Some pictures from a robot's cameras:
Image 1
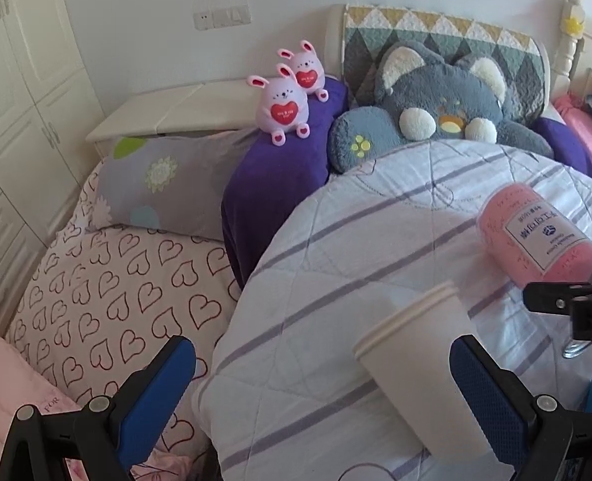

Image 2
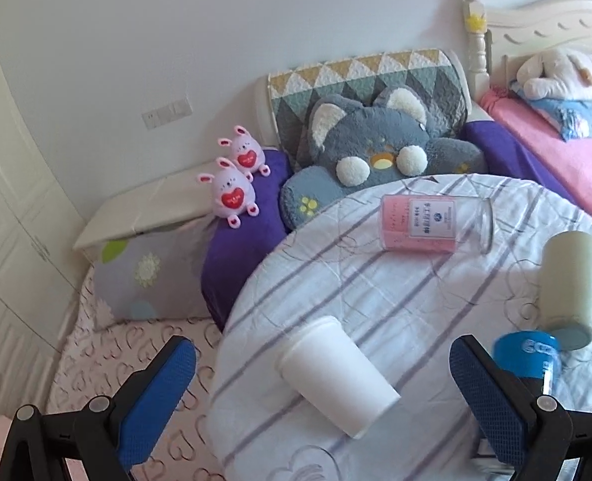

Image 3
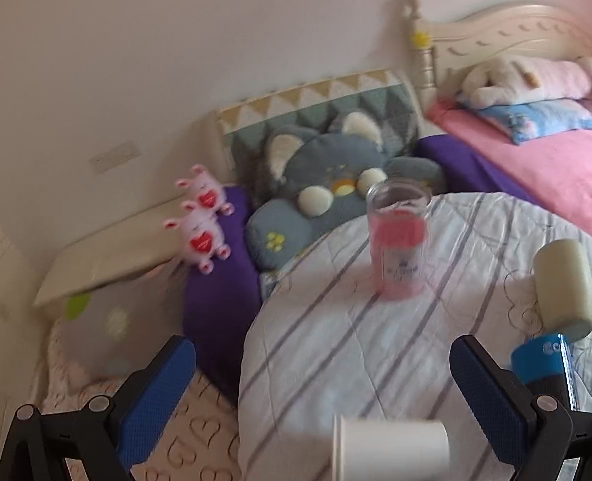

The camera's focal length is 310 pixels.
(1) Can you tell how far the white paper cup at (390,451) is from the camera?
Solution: Roughly 18.2 cm from the viewpoint.
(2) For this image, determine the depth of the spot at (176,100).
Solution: Approximately 103.7 cm.
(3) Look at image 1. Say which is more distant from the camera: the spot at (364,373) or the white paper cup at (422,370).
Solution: It's the spot at (364,373).
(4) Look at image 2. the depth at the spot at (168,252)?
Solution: About 97.3 cm from the camera.
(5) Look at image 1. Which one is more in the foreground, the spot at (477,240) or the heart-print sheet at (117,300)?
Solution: The spot at (477,240), by the look of it.
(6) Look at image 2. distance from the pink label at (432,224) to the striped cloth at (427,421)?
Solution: Close to 20.2 cm.
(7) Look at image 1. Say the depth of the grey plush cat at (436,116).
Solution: About 69.5 cm.
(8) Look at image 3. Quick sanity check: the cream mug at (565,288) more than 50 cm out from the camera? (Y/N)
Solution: N
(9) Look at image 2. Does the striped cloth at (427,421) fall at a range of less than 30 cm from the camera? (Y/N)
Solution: Y
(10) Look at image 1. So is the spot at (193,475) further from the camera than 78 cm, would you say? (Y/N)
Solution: N
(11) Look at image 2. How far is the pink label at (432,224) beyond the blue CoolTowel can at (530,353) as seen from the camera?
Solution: The pink label at (432,224) is farther by 13.8 cm.
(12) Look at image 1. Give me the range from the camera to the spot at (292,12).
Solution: The depth is 91.2 cm.
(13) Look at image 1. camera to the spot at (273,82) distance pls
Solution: The depth is 57.1 cm.
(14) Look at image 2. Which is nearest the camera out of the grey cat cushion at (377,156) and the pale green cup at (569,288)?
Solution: Going with the pale green cup.
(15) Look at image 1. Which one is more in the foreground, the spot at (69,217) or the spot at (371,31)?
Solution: The spot at (371,31), I think.
